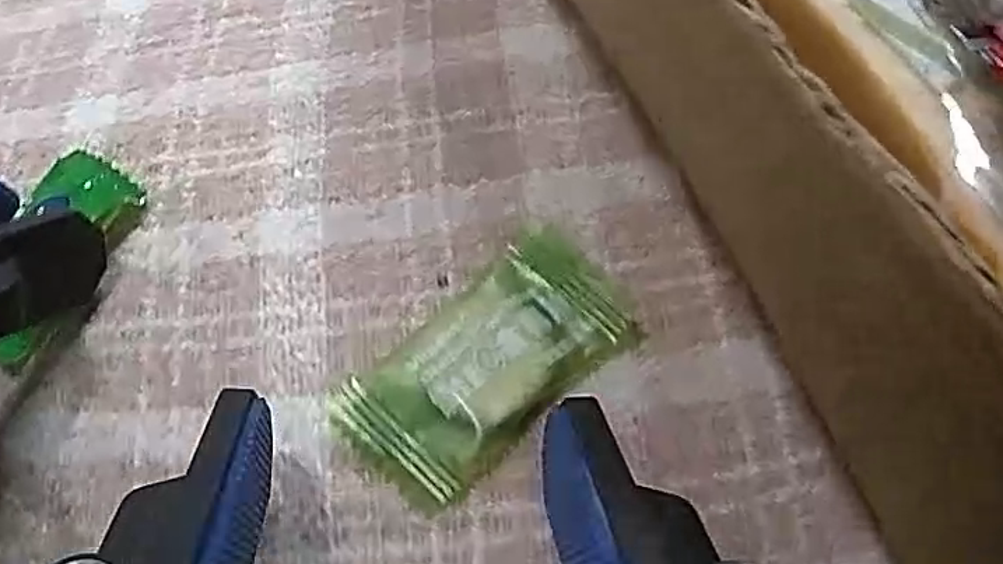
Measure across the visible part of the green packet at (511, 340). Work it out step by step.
True span ≈ 4.6 cm
Edges: (375, 463), (594, 267)
Apparent span = √((594 − 375)² + (463 − 267)²) = 294 px
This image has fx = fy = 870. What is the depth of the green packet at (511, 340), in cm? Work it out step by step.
Distance = focal length × true span / apparent span = 870 × 4.6 / 294 = 13.6 cm
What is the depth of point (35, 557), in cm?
12.5
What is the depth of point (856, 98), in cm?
11.0
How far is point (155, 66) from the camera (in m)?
0.188
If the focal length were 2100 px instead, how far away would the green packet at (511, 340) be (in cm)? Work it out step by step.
Distance = focal length × true span / apparent span = 2100 × 4.6 / 294 = 32.9 cm
